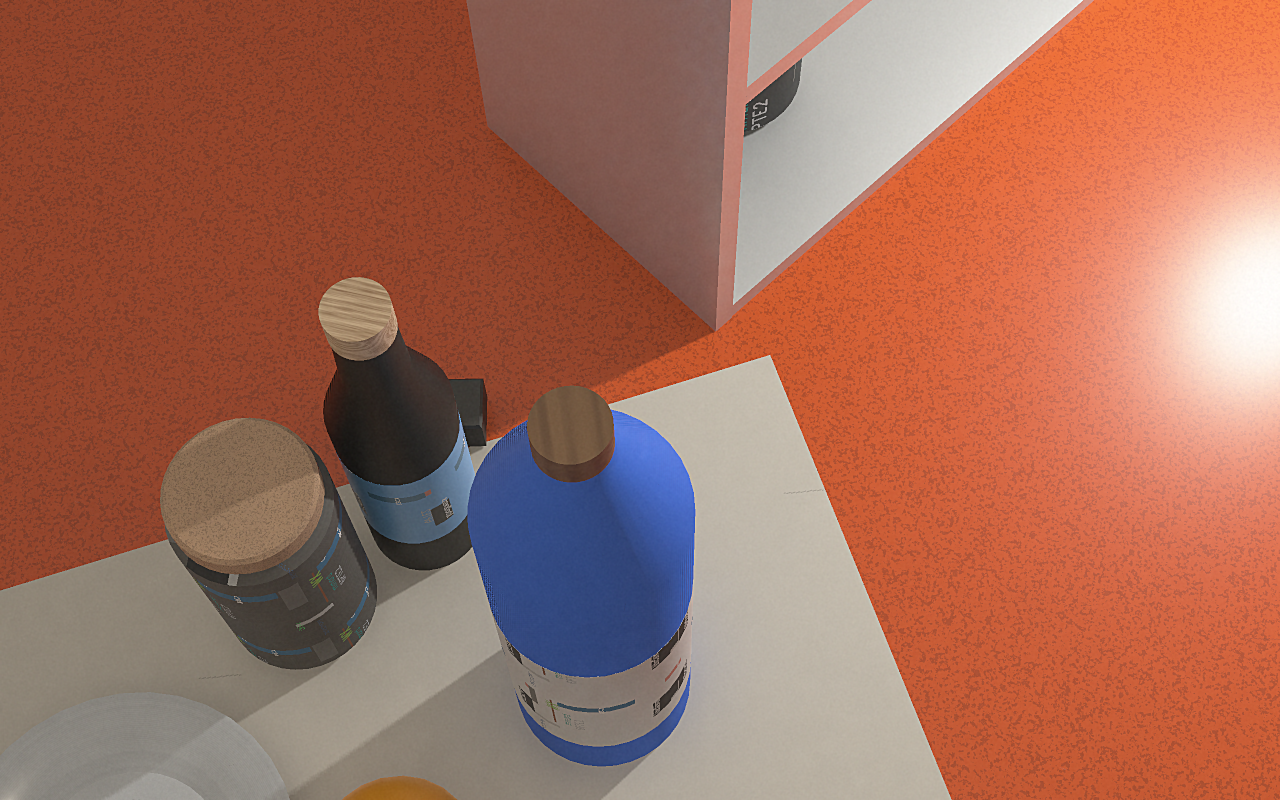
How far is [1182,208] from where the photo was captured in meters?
0.996

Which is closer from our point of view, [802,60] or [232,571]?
[232,571]

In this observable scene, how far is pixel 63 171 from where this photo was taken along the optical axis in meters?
1.020

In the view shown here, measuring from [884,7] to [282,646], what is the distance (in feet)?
1.694

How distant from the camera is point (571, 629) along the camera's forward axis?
66.7cm

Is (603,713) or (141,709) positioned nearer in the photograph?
(603,713)

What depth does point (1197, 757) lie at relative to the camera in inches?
33.92

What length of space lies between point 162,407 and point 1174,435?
1.797 ft

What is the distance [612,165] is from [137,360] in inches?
11.26

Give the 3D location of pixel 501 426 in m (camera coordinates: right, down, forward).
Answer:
(-0.075, 0.014, 0.945)

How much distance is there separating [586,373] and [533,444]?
1.181 feet

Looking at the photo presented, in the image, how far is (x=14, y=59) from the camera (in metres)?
1.055

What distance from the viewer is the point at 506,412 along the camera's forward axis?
948 mm

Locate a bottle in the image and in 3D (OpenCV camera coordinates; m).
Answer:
(589, 575), at (-0.019, 0.064, 0.642)

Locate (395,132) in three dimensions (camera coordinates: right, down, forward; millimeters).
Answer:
(-144, -157, 1028)

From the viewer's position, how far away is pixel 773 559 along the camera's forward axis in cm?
90.9

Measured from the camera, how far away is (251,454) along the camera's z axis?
30.41 inches

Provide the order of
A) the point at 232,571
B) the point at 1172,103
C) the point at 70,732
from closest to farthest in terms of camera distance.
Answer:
1. the point at 232,571
2. the point at 70,732
3. the point at 1172,103
